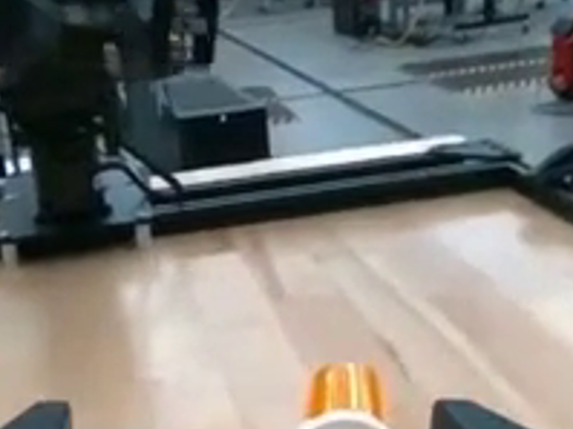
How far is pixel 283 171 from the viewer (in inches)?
34.42

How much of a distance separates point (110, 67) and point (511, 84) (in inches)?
173.71

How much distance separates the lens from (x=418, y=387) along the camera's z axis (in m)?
0.504

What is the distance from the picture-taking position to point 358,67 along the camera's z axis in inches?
201.34

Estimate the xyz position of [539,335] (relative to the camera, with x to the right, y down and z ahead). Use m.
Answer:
(0.145, 0.071, 0.555)

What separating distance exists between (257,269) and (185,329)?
111mm

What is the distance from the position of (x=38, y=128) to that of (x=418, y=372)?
1.206 ft

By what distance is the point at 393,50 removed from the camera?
5356 millimetres

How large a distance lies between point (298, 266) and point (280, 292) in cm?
5.1

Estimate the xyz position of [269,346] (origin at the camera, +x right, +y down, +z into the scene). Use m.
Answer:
(-0.012, 0.080, 0.561)

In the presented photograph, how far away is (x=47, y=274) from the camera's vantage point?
700mm

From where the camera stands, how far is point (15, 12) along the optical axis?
0.530 metres

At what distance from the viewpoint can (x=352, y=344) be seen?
560 mm

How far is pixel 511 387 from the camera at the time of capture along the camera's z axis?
499 millimetres

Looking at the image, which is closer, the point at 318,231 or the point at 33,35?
the point at 33,35

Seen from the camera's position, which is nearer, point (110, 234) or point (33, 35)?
point (33, 35)

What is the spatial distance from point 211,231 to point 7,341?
0.759 ft

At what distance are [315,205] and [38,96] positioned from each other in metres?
0.255

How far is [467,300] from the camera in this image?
0.613m

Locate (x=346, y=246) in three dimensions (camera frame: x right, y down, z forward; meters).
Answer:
(0.044, 0.025, 0.725)
